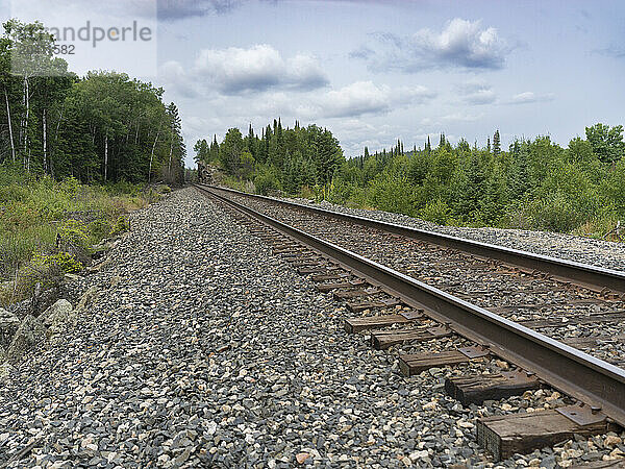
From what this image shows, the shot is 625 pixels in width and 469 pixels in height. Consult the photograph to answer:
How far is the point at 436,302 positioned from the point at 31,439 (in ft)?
10.3

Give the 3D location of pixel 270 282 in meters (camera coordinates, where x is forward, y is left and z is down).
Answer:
(5.84, 0.52, 0.60)

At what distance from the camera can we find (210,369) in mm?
3473

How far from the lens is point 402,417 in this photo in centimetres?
266

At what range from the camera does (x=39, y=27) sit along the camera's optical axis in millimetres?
33906

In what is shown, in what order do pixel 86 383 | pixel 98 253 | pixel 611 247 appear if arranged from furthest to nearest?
pixel 98 253
pixel 611 247
pixel 86 383

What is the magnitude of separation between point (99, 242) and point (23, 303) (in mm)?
4685

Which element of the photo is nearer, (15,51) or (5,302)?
(5,302)

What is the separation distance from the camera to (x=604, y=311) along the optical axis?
13.1ft

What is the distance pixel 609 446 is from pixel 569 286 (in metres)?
3.04

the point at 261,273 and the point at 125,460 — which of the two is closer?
the point at 125,460

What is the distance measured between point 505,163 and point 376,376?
243 ft

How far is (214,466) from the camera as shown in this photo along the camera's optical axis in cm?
236

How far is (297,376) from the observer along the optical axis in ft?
10.8

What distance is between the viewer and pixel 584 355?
261cm

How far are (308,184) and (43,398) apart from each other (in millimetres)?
43411

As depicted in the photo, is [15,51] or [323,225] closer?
[323,225]

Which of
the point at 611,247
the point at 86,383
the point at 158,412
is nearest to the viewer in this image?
the point at 158,412

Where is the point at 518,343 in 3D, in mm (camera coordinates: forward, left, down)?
(3090, -1350, 714)

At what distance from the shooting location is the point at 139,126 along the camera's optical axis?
5356cm

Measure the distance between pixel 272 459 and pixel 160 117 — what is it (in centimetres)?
6226

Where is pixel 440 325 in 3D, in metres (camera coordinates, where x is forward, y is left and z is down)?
(3.82, -1.03, 0.74)

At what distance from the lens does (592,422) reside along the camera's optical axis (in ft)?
7.40
